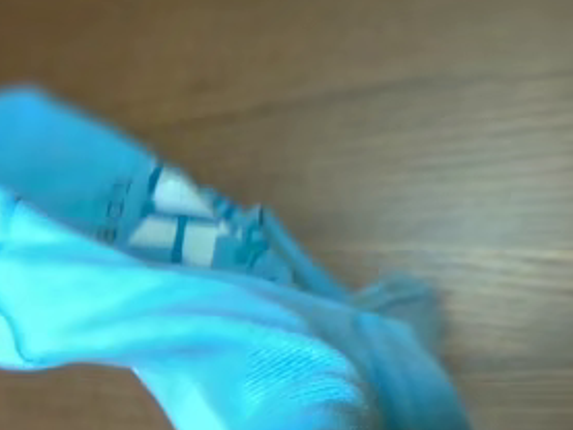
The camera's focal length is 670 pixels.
1. Please compute the straight-line distance between the surface at [259, 89] and the surface at [253, 1]. Roughly is fine.
7 centimetres
2. Estimate, in the real 3D scene, the distance from the surface at [34, 89] to the surface at [321, 5]. Roughly is fine.
24 centimetres
3. camera to the surface at [321, 5] distance pls
Roughly is fine.
50 centimetres
4. Would you say the surface at [557, 247] or the surface at [253, 1] is farther from the camera?
the surface at [253, 1]
